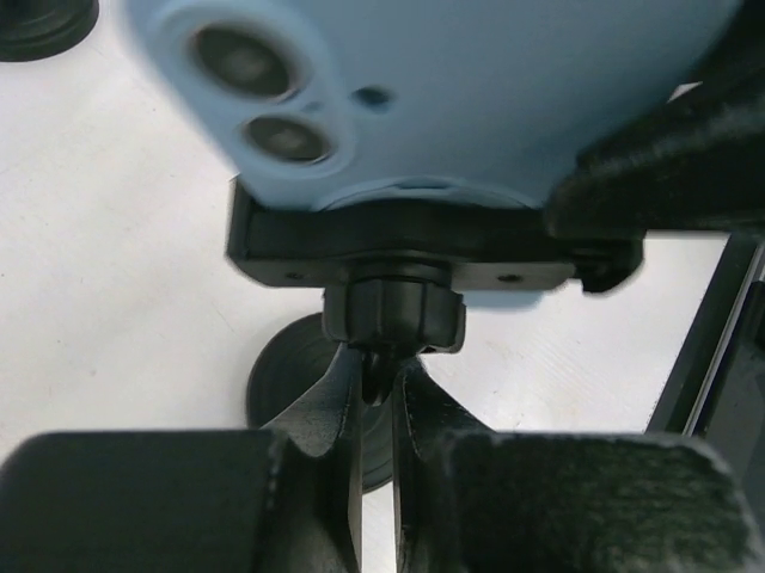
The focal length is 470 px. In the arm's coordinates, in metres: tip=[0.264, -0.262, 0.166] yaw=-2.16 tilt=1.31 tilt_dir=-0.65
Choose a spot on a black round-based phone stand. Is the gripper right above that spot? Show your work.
Black round-based phone stand: at (395, 313)
Spot straight below the gripper: (380, 348)
Gap right in the image ~ -0.007 m, after correcting for the viewing angle (in raw pixels, the point is right of the landing spot)
Gap up in the image ~ -0.007 m, after correcting for the viewing angle (in raw pixels, the point is above the landing spot)
Image right, in the arm's axes = (cos(yaw), sin(yaw)) = (cos(-2.16), sin(-2.16)) = (-0.556, -0.831)
Image up, in the arm's axes = (-sin(yaw), cos(yaw)) = (0.831, -0.556)
Move = gap right * image right + gap up * image up = -0.007 * (-0.556, -0.831) + (-0.007) * (0.831, -0.556) = (-0.002, 0.010) m
New position = tip + move = (0.264, -0.262) + (-0.002, 0.010) = (0.262, -0.252) m
Length of the move = sqrt((-0.002)**2 + 0.010**2) = 0.010 m
Lined up (within 0.02 m)? 0.010 < 0.02, so yes
